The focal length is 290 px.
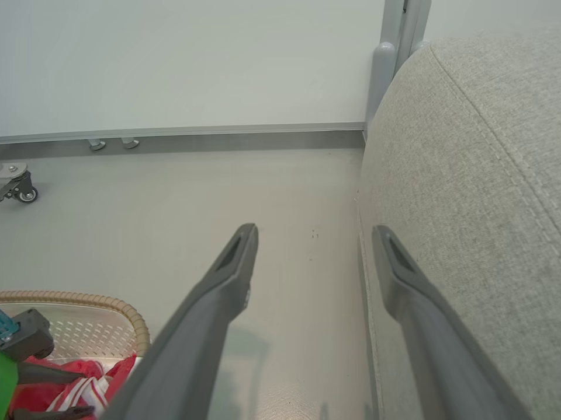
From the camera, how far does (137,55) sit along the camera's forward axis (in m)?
0.52

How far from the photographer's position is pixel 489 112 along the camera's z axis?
151 millimetres

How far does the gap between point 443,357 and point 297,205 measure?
1.583ft

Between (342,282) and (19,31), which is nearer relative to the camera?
(342,282)

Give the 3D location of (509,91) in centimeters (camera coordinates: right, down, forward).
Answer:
(13.3, -6.9, 15.1)

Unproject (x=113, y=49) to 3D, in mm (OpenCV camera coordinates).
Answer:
(-292, -281, 514)

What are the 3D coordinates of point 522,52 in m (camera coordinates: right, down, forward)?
(0.159, -0.104, 0.169)

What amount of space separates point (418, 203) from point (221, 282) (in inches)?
5.44

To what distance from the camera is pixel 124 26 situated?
0.48 metres

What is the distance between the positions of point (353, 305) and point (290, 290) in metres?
0.10

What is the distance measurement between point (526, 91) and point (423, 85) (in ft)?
0.26

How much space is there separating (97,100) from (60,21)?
14.1 cm

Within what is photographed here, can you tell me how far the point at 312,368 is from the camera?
354mm

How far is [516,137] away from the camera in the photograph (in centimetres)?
13.2

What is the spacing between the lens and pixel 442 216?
149 millimetres

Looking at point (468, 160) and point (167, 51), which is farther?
point (167, 51)

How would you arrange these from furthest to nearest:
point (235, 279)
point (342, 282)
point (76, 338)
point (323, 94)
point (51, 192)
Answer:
point (51, 192), point (323, 94), point (342, 282), point (76, 338), point (235, 279)

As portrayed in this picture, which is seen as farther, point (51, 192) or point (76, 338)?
point (51, 192)

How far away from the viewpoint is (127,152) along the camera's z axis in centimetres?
70.7

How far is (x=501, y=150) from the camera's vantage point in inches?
5.27

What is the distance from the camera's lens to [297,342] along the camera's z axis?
0.38 metres

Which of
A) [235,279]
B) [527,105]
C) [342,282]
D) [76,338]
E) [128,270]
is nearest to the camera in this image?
[235,279]

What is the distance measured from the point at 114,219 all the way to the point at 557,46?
2.112 ft
